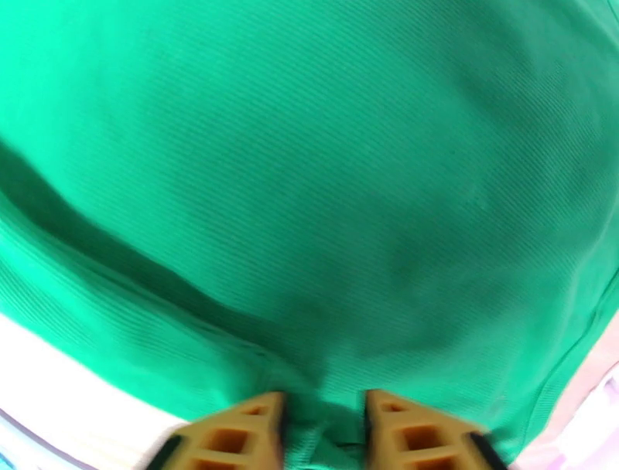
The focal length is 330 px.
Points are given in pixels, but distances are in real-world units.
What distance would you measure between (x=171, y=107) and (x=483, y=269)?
0.104 meters

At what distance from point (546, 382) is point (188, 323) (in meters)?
0.186

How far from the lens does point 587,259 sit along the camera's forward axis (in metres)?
0.110

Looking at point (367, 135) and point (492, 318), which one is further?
point (492, 318)

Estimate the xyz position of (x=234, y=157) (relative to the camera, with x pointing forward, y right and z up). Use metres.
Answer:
(0.075, -0.020, 0.021)

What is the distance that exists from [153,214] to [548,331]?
0.166 metres

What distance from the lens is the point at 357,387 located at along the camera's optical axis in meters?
0.108

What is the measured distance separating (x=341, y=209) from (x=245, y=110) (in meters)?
0.035

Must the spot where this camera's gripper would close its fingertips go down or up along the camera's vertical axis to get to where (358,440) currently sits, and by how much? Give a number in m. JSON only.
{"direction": "down", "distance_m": 0.031}

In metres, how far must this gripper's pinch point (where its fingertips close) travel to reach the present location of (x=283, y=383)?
0.015

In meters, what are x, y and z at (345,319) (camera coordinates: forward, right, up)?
(0.096, 0.008, -0.023)

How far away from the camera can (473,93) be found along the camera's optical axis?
7.8 centimetres

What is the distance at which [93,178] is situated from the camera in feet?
0.227

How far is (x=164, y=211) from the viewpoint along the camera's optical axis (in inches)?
3.01

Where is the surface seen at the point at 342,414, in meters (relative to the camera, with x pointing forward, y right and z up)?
(0.112, 0.009, -0.065)

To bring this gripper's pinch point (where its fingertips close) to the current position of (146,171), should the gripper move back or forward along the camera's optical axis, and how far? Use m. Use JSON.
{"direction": "back", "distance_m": 0.018}

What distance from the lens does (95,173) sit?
6.9 cm

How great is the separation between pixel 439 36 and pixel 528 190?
2.30 inches

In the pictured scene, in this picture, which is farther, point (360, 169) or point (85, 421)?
point (85, 421)

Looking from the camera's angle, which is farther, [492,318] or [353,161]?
[492,318]

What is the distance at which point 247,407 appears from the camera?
7.7 cm

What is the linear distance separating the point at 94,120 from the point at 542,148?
0.450 feet

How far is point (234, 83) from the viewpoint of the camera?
0.068 meters

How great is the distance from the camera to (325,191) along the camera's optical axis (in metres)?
0.081

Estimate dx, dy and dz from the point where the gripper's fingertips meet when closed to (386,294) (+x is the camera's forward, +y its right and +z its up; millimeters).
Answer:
(5, 18, 33)
